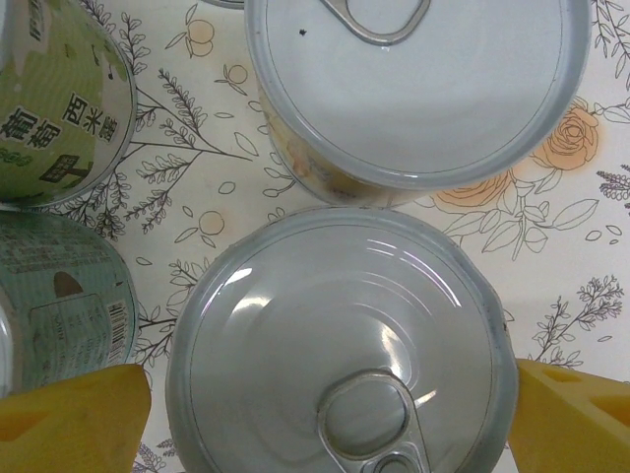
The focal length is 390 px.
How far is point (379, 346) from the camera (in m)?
0.081
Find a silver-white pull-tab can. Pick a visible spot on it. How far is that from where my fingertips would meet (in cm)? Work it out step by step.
Where the fingertips would meet: at (322, 382), depth ≈ 9.3 cm
Silver-white pull-tab can: at (335, 315), depth ≈ 8.0 cm
Forward = object depth - fingertip depth = 8.0 - 9.3 = -1.3 cm
Right of the fingertips ≈ 0.2 cm
Down from the fingertips ≈ -1.9 cm
Total distance = √(forward² + right² + down²) = √((-1.3)² + 0.2² + (-1.9)²) = 2.3 cm
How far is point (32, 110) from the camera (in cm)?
9.0
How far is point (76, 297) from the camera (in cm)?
10.1
